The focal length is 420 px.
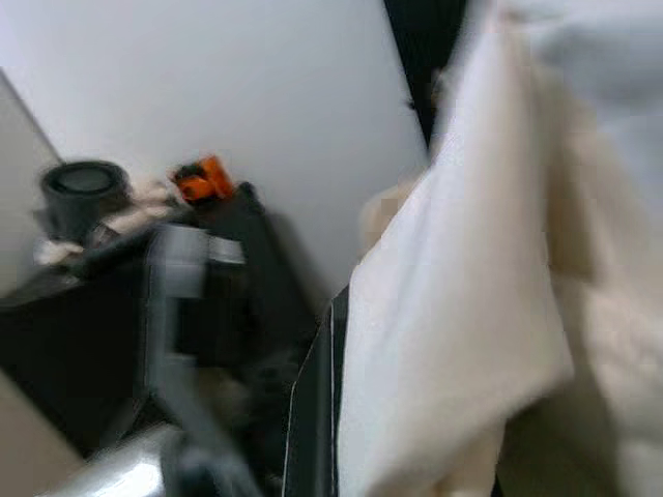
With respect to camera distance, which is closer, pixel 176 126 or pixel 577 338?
pixel 577 338

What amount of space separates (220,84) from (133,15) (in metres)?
0.215

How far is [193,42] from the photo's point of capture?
2.725ft

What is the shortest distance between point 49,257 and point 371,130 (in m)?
0.699

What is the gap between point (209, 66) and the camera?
84.2cm

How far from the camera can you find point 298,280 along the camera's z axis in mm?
985

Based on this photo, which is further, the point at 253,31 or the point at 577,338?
the point at 253,31

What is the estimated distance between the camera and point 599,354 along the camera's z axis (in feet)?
0.212

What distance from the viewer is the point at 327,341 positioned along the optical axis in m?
0.079

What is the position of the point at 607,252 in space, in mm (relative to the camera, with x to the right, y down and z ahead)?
(45, 2, 68)

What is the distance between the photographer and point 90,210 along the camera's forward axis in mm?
809

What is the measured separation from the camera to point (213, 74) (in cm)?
84.6

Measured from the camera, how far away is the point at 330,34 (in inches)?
31.45

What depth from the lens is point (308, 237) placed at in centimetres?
94.1

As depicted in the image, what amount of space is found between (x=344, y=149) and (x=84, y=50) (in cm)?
59.8

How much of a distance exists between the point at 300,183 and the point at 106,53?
494 millimetres

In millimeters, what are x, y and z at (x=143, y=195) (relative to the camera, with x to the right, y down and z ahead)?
(-425, -106, 939)

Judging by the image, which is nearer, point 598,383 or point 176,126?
point 598,383

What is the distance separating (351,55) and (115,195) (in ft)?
1.772

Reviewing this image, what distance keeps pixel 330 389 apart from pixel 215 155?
909mm

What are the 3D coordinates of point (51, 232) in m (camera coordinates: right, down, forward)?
(-0.566, -0.020, 0.838)
